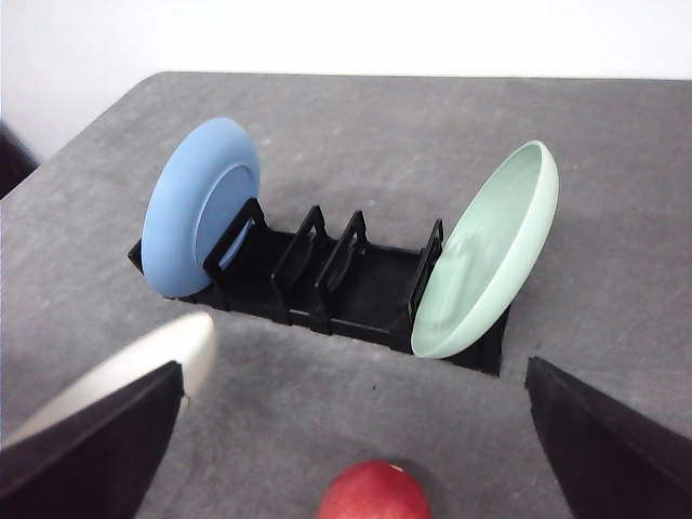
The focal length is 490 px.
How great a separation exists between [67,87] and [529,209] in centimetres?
127.2

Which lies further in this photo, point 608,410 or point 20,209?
point 20,209

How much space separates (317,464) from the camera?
418 millimetres

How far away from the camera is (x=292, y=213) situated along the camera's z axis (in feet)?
2.097

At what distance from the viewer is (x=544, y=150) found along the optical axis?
0.353m

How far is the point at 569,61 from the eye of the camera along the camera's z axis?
0.679 metres

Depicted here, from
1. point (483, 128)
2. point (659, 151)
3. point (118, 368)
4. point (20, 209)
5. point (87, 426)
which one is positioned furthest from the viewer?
point (20, 209)

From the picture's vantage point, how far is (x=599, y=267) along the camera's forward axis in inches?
18.87

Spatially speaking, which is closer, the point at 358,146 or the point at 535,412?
the point at 535,412

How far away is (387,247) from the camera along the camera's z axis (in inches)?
21.18

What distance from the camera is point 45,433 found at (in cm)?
8.1

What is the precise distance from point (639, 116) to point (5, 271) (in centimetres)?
87.5

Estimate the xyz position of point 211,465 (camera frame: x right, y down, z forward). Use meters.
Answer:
(-0.128, 0.184, 0.437)

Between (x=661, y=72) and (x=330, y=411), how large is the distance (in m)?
0.601

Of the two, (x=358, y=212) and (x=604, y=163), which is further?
(x=604, y=163)

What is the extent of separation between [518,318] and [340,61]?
572 millimetres

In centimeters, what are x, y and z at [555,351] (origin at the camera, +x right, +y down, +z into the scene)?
(17.7, 8.3, 43.4)

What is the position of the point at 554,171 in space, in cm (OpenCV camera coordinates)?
(13.8, -6.1, 34.2)

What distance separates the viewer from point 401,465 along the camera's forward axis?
40.2cm

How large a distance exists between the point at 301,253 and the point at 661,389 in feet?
1.146

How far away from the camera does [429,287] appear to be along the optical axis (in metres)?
0.481

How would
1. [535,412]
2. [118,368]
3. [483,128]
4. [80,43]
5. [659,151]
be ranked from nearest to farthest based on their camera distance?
[535,412], [118,368], [659,151], [483,128], [80,43]

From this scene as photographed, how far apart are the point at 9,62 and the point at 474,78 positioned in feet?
3.855
